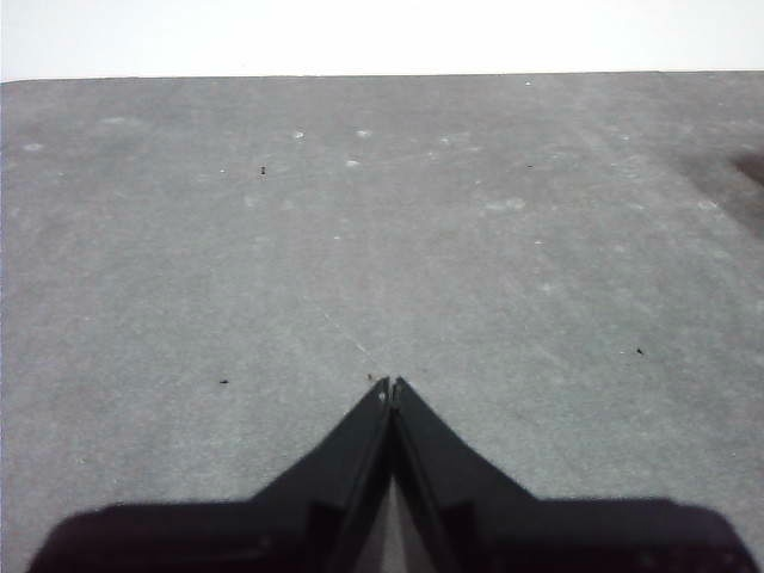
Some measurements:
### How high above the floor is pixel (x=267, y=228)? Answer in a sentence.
Relative to the floor, the height of pixel (x=267, y=228) is 0.0 centimetres.

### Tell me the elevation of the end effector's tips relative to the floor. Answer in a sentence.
The fingertips are 10.1 centimetres off the floor.

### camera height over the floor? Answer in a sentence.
The lens's height over the floor is 20.2 centimetres.

